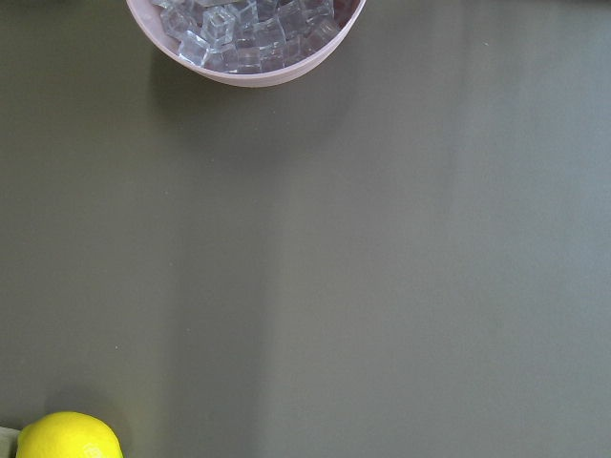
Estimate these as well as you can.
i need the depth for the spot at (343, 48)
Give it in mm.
430 millimeters.
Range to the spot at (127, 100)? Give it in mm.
436 millimeters.
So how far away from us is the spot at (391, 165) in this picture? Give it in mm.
423 millimeters.
